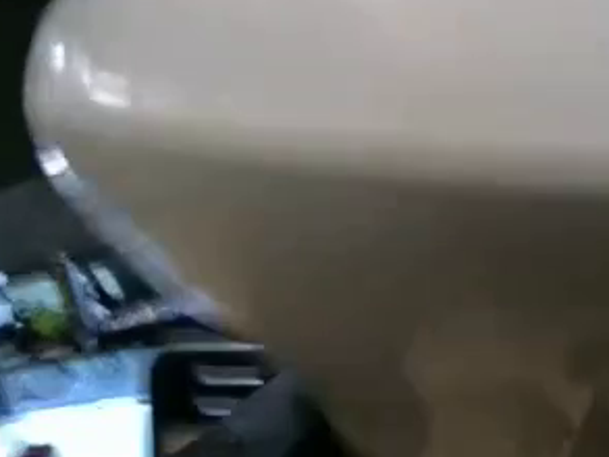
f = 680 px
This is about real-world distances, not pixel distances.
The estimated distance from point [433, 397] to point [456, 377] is 0.4 centimeters.
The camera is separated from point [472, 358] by 6.2 centimeters.
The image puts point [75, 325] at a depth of 215.0 centimeters.
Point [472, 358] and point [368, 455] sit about 2.1 centimeters from each other.
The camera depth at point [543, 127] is 5.1 centimeters.
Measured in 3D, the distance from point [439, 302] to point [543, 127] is 1.8 centimeters.
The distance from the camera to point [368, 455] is 7.5 centimeters.
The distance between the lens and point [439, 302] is 5.9 centimeters.
